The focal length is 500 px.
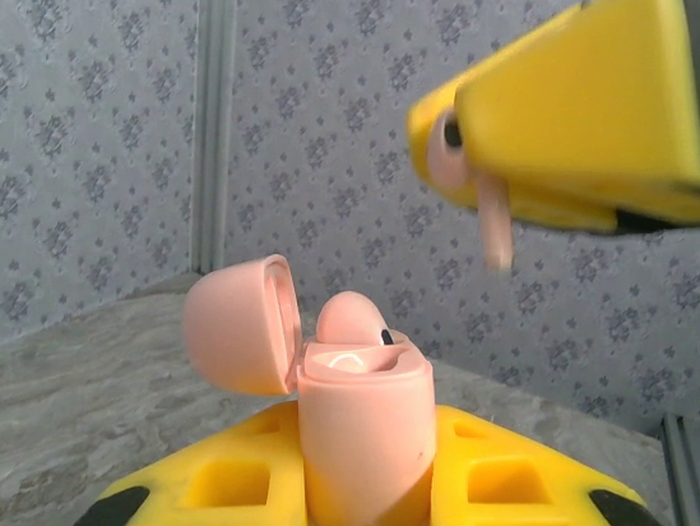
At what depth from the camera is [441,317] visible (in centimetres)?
73.0

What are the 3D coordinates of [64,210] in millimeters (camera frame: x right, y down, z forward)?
(-361, -67, 633)

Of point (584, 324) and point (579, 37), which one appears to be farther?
point (584, 324)

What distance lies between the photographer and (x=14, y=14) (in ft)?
1.707

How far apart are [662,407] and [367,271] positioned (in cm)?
43.0

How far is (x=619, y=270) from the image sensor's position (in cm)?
60.8

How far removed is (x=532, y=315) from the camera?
0.671 meters

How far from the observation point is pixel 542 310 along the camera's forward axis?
26.09 inches

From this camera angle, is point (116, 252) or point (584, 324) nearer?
point (584, 324)

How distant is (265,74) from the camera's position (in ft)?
2.475

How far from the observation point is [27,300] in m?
0.620

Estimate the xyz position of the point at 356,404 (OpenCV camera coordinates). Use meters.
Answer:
(0.001, 0.018, 0.065)

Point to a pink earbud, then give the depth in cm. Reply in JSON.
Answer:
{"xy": [495, 221], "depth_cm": 9.7}

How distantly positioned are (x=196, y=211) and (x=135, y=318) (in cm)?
23.8

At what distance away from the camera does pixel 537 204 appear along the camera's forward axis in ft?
0.367

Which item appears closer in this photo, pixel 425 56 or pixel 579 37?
pixel 579 37

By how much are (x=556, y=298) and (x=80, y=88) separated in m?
0.655

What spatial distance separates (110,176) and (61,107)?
111 millimetres

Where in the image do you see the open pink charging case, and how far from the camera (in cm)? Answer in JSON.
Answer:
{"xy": [364, 434], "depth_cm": 6.5}
